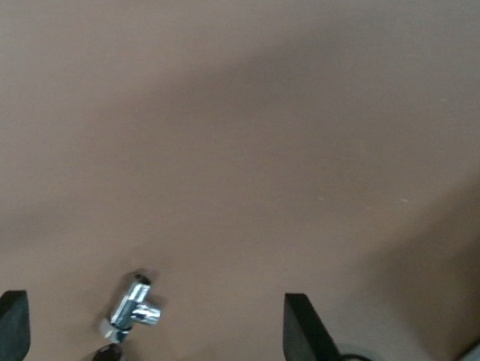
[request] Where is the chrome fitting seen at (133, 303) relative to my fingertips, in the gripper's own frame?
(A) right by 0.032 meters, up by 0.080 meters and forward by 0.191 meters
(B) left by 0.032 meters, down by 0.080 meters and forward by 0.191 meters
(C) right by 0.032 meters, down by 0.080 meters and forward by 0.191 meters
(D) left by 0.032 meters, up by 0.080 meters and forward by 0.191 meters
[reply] B
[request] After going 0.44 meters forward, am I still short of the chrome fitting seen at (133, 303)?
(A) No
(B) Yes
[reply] A
